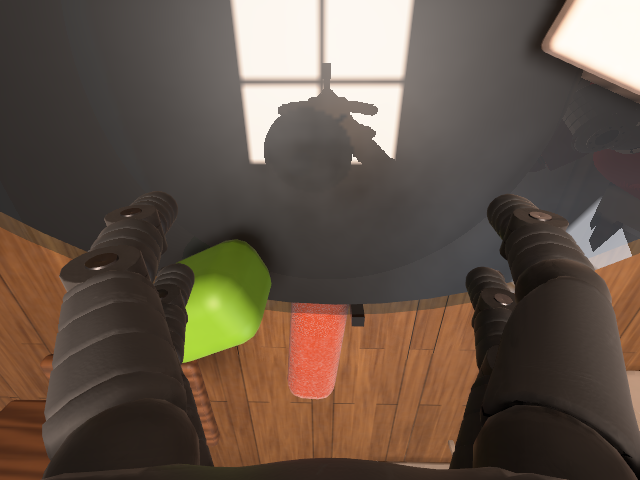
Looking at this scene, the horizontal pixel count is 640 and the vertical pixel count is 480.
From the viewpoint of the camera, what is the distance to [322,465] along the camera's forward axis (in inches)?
1.40

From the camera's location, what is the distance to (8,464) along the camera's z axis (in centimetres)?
83.6

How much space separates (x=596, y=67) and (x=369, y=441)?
7.549 ft

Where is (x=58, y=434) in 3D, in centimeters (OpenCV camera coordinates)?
(-3.6, 2.7, 4.0)

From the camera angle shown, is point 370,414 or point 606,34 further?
point 370,414

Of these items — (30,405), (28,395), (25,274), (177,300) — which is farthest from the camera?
(28,395)

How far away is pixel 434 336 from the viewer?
1.503m

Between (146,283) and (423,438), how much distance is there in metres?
2.409

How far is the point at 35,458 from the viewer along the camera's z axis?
84.9 centimetres

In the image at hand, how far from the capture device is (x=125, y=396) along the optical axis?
4.4cm

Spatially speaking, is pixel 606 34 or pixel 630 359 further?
pixel 630 359

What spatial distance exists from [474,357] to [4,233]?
2288 millimetres

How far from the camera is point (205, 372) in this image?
167.5 centimetres

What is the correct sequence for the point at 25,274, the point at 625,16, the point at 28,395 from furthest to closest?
the point at 28,395
the point at 25,274
the point at 625,16

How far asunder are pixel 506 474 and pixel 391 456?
257.9cm

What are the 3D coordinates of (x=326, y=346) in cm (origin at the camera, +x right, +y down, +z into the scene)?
(2.0, 33.4, 92.5)

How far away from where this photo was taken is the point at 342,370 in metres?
1.644

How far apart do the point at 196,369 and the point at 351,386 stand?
3.535ft

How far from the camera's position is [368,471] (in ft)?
0.112

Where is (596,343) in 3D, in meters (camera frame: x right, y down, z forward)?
(0.048, 0.018, 0.051)

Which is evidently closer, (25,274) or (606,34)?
(606,34)

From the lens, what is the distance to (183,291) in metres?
0.130

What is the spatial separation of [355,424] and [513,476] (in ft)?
7.228
